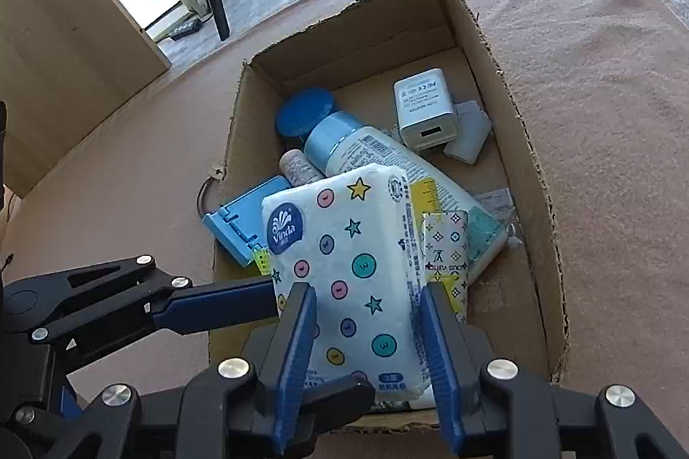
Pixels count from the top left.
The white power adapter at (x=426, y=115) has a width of 34 millimeters.
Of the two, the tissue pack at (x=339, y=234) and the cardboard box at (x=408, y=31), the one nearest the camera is the tissue pack.
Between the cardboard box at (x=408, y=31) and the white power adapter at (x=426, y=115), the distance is 91 millimeters.
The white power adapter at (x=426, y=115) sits 230 millimeters from the camera.
